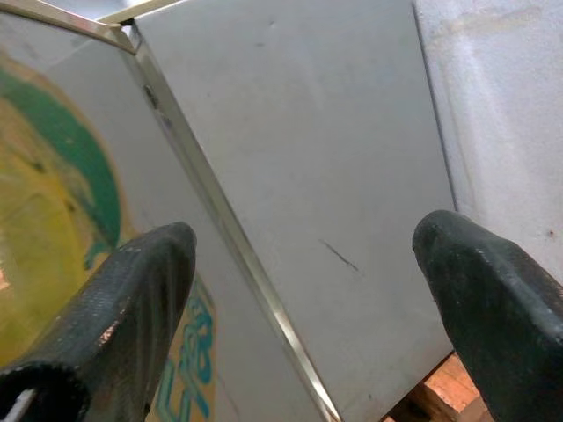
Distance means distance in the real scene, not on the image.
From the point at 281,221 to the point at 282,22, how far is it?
0.26 m

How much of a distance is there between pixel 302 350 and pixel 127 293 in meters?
0.56

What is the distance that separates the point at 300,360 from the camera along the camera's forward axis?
58.8cm

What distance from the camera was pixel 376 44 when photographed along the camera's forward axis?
515mm

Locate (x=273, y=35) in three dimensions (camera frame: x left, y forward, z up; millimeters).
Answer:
(12, 443, 217)

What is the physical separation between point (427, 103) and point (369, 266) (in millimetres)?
287

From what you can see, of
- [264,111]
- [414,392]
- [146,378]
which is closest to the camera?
[146,378]

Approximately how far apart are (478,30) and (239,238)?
1.563ft

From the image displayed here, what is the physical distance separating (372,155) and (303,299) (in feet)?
0.82

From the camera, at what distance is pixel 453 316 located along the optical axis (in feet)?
0.27

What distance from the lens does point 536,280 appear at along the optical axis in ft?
0.21

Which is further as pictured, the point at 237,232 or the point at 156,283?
the point at 237,232

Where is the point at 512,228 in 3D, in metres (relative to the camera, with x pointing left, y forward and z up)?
(-0.424, 0.650, -0.036)

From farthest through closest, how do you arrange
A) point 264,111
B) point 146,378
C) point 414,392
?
point 414,392 > point 264,111 > point 146,378

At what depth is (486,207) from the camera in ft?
2.24

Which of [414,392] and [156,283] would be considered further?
[414,392]

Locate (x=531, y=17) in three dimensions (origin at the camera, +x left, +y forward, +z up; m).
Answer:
(-0.328, 0.466, 0.252)

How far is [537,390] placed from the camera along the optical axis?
0.06 metres

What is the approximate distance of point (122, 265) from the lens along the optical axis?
2.79 inches

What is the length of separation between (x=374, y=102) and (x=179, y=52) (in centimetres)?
29.0

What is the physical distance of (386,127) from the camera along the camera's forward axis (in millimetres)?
555

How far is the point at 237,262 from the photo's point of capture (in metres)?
0.49
